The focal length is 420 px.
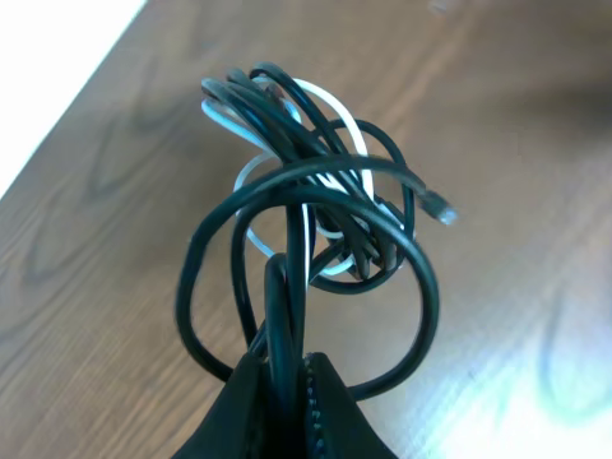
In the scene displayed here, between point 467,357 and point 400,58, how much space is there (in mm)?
284

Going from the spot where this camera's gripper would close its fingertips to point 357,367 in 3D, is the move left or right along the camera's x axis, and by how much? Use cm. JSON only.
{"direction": "right", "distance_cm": 5.0}

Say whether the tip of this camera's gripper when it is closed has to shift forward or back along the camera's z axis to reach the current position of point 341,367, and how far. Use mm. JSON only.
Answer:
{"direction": "forward", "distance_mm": 266}

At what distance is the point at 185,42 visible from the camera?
1.509 ft

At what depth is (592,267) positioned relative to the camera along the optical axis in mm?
345

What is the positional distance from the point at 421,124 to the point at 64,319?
407 millimetres

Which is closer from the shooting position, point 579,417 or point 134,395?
point 579,417

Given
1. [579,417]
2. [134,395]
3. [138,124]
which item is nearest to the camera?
[579,417]

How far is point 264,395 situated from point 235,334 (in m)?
0.319

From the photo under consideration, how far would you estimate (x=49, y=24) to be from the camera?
40.7 cm

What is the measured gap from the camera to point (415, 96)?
1.313 ft

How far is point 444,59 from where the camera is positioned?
1.322ft

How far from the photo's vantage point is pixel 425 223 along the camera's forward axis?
1.227ft

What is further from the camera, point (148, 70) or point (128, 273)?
point (148, 70)

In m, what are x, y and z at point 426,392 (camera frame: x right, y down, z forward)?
(0.099, 0.134, 0.346)

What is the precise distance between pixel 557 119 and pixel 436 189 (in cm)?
12.1

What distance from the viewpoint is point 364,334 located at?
0.363 m

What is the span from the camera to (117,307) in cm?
40.8

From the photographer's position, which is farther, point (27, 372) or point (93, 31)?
point (93, 31)

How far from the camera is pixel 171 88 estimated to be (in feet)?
1.477

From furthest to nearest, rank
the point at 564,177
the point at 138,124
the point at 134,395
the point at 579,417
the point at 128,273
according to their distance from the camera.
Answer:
the point at 138,124, the point at 128,273, the point at 134,395, the point at 564,177, the point at 579,417

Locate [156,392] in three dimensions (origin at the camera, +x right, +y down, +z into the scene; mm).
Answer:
(-142, 154, 384)

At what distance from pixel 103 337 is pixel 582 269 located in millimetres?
437

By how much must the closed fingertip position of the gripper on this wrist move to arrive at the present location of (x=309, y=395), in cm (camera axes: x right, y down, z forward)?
(0.6, -0.4, -2.2)

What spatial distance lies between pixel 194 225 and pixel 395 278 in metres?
0.202

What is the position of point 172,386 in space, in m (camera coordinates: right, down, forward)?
(-0.125, 0.148, 0.382)

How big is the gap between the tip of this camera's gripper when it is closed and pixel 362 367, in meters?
0.282
